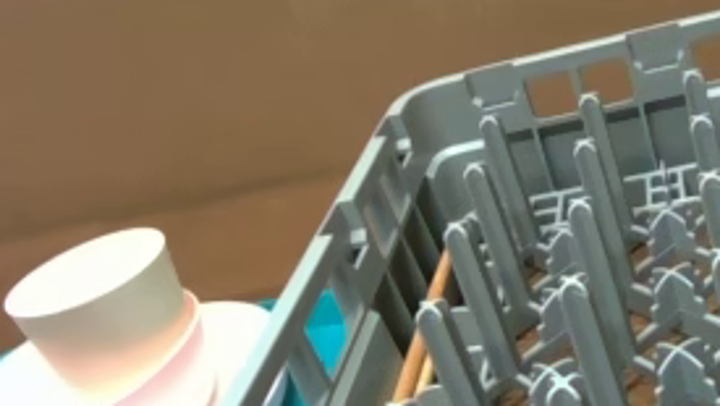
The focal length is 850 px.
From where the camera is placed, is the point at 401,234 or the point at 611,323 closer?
the point at 611,323

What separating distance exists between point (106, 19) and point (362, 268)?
39.7 centimetres

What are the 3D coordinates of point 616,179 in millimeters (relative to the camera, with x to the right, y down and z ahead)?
(139, -12, 446)

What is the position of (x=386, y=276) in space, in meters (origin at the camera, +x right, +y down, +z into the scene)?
(0.014, 0.034, 0.405)

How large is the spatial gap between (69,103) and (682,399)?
0.578 m

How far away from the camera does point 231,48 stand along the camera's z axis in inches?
26.36

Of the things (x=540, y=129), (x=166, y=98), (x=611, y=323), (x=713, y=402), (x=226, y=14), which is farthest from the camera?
(x=166, y=98)

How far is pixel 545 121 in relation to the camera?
0.474 meters

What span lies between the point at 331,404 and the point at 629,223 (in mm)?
198

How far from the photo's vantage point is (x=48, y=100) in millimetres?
753

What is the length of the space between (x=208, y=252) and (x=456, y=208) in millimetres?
246

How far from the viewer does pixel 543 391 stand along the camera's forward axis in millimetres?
352

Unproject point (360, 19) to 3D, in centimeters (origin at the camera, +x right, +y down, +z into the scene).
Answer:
(0.2, -13.3, 62.3)

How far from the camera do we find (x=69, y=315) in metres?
0.417

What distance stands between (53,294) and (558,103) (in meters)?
0.276

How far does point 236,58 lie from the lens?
0.674 metres

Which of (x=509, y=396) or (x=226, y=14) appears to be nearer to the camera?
(x=509, y=396)

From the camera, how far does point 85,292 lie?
42.5 centimetres

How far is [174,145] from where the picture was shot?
73.7 cm

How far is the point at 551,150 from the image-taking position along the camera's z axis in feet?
1.579

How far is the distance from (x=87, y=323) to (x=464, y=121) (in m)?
0.219

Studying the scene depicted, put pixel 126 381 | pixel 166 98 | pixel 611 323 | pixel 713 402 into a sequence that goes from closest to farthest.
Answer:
pixel 713 402, pixel 611 323, pixel 126 381, pixel 166 98

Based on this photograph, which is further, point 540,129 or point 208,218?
point 208,218
